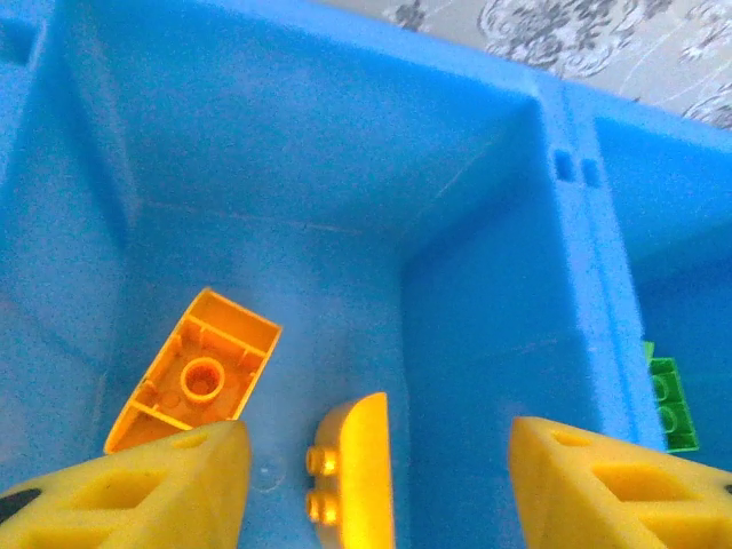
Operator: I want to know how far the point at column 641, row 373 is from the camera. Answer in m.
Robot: 0.119 metres.
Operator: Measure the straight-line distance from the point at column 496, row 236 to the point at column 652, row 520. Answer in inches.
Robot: 4.4 inches.
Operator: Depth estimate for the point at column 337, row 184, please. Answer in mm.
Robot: 184 millimetres.
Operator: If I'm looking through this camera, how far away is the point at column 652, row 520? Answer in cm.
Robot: 5.6 centimetres.
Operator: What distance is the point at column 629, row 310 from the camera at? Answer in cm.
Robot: 12.5 centimetres.
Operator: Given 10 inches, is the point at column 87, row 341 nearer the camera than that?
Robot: Yes.
